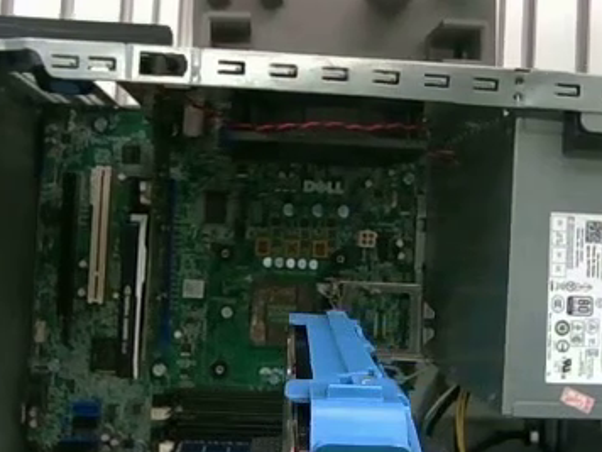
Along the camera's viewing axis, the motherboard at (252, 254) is 43.5 cm out.
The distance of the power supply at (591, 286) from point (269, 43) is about 25.6 cm.
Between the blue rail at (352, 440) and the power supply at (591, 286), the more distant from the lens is the power supply.
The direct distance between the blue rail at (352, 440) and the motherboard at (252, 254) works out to 31.6 cm.
